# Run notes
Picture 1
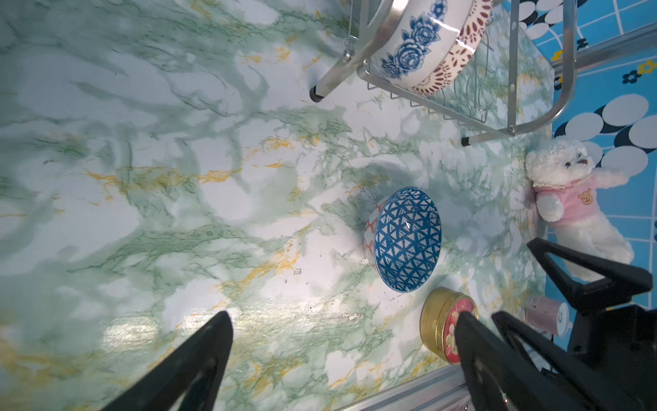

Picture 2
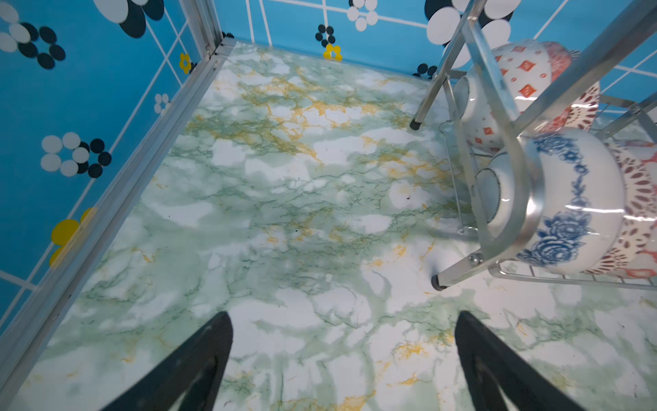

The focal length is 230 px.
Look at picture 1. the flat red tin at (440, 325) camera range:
34.0 cm
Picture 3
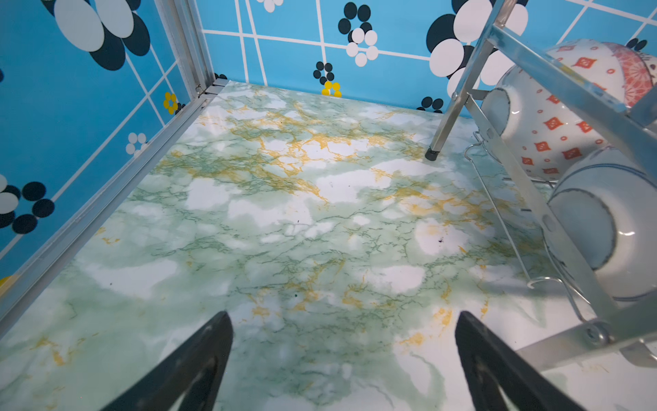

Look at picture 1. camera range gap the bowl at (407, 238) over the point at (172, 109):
13.3 cm
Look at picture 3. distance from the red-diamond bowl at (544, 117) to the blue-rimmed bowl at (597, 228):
9.8 cm
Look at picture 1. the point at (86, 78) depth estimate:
17.3 cm
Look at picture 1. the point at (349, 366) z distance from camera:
29.7 cm
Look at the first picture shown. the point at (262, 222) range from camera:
24.1 cm
